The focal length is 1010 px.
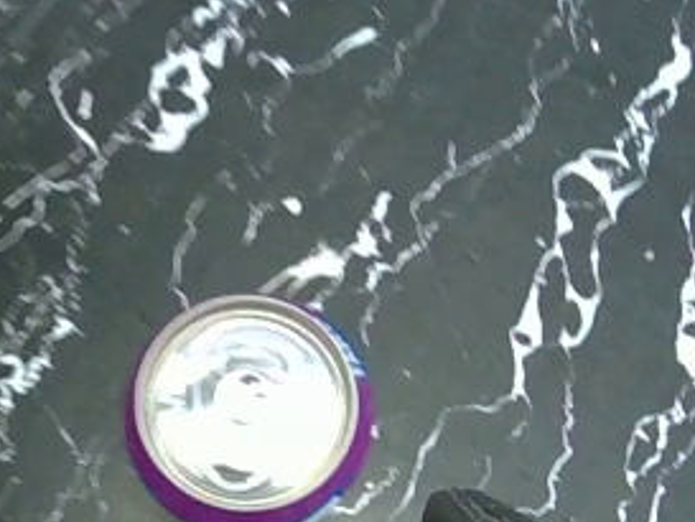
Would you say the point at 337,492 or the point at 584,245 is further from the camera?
the point at 584,245

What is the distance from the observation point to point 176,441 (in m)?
0.24

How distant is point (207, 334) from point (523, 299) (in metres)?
0.16

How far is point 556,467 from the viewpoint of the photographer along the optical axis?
361mm

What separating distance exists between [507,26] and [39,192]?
0.19 metres

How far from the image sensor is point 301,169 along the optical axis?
1.281 feet

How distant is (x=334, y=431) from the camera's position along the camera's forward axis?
244 millimetres

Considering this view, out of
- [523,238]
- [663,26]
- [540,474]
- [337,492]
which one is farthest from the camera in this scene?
[663,26]

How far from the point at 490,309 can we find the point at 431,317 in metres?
0.02

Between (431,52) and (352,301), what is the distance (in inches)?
4.16

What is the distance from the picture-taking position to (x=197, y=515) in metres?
0.24

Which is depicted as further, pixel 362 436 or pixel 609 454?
pixel 609 454

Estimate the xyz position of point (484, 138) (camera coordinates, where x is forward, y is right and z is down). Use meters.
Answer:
(0.400, 0.050, -0.045)

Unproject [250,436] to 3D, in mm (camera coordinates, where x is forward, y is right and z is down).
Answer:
(241, -24, 43)

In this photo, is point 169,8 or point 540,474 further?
point 169,8

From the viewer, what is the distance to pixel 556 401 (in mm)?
369

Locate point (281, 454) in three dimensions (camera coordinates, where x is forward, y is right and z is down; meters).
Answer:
(0.241, -0.016, 0.047)

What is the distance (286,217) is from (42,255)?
9.3 centimetres

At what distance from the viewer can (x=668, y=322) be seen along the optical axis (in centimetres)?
38.3

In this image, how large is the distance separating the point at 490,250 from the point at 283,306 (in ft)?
0.49

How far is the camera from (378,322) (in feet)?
1.22

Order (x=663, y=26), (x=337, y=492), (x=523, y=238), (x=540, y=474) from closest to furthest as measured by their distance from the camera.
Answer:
1. (x=337, y=492)
2. (x=540, y=474)
3. (x=523, y=238)
4. (x=663, y=26)

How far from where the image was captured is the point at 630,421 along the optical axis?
14.53 inches
